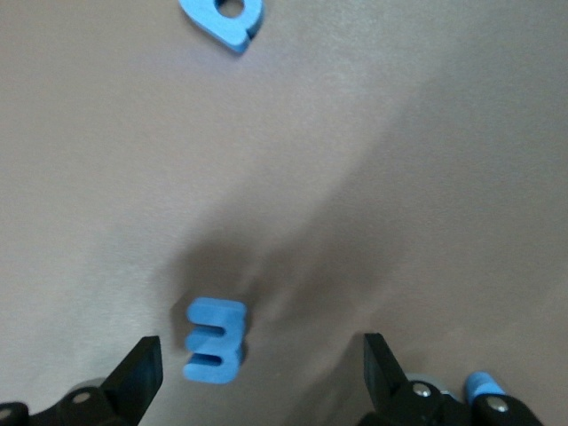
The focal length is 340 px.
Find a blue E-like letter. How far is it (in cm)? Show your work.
Position in the image: (213, 351)
Edges: (212, 382), (217, 298)
Size in pixels = sqrt((217 - 212)^2 + (382 - 298)^2) = 84 px
Actual size ≈ 3.8 cm
Distance = focal length * actual size / size in pixels = 340 * 3.8 / 84 = 15.4 cm
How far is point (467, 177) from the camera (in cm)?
13.8
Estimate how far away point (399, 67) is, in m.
0.133
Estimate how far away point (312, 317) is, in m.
0.151
